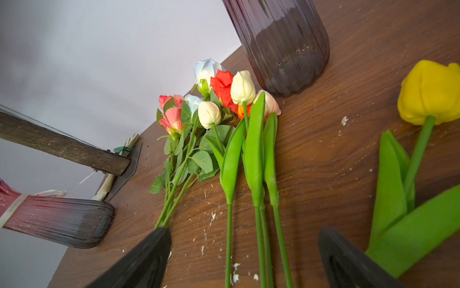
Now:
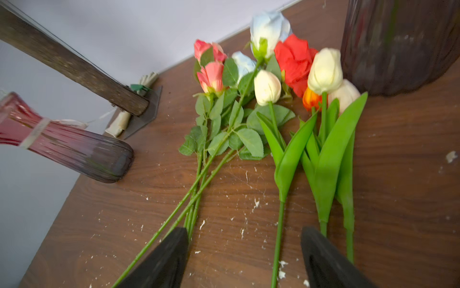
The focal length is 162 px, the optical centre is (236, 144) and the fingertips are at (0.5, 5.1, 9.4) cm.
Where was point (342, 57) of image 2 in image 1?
[254, 75]
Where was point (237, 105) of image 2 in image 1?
[191, 134]
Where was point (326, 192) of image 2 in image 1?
[254, 178]
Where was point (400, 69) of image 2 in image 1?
[290, 71]
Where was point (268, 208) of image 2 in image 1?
[222, 217]
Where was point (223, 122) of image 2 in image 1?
[184, 154]
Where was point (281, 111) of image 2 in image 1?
[224, 128]
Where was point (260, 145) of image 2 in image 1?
[209, 161]
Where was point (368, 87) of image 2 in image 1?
[279, 90]
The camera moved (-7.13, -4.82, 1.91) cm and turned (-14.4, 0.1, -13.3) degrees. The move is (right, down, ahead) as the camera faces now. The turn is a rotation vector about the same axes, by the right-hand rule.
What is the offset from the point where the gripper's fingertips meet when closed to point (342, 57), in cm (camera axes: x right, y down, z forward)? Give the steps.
In image 1: (254, 75)
Lens distortion: small
Corrected for the turn = (254, 75) rotated by (14.4, -0.1, 13.3) degrees = (279, 28)
Shift in x = 279 - 342 = -63 px
Pixels from centre = 279 - 236 = 43 px
Depth = (focal length * move right - pixels from centre * move ahead) / shift = (162 * (-7.13) - 43 * 1.91) / (-63) = (-1155.06 - 82.13) / (-63) = -1237.19 / (-63) = 19.6 cm
Right of the camera ~ 12.7 cm
Down from the camera ~ -9.9 cm
From the fingertips = (right, down, depth) - fingertips = (12.7, -9.9, 19.6) - (0.5, 5.1, 9.4) = (12.2, -15.0, 10.2) cm
Between the fingers? no
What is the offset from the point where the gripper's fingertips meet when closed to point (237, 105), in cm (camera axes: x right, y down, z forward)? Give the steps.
In image 1: (191, 134)
Lens distortion: small
Corrected for the turn = (191, 134) rotated by (14.4, -0.1, 13.3) degrees = (197, 81)
Shift in x = 197 - 237 = -40 px
Pixels from centre = 197 - 236 = -39 px
Depth = (focal length * move right - pixels from centre * move ahead) / shift = (162 * (-7.13) - (-39) * 1.91) / (-40) = (-1155.06 - (-74.49)) / (-40) = -1080.57 / (-40) = 27.0 cm
Right of the camera ~ 0.2 cm
Down from the camera ~ -6.3 cm
From the fingertips = (right, down, depth) - fingertips = (0.2, -6.3, 27.0) - (0.5, 5.1, 9.4) = (-0.3, -11.4, 17.6) cm
Between the fingers? no
